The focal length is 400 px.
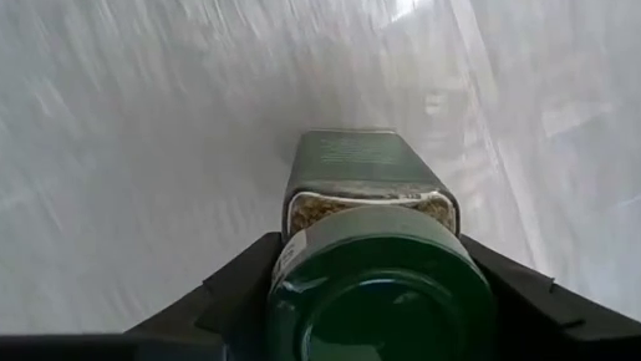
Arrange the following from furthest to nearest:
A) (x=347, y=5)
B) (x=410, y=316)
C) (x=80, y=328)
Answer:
(x=80, y=328) → (x=347, y=5) → (x=410, y=316)

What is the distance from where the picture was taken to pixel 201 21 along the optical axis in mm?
162

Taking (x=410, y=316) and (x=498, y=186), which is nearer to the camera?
(x=410, y=316)

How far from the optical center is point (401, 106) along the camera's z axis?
0.548 ft

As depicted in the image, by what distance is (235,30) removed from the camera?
0.162 metres

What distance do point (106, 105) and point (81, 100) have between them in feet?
0.036

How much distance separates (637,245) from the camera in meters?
0.178

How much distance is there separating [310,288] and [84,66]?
0.153 meters

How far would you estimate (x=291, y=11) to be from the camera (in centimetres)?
15.9

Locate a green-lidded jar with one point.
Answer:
(377, 310)

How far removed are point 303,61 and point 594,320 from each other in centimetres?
13.4

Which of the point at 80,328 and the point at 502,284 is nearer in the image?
the point at 502,284

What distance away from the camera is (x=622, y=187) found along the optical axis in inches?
6.73

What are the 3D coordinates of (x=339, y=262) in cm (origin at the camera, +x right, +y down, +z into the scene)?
(0.3, 1.5, 7.2)

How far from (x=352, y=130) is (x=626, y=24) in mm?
114

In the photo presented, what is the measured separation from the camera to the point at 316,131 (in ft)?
0.561

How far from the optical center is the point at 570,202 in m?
0.174

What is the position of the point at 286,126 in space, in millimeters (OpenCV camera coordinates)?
(-14, -23, 172)
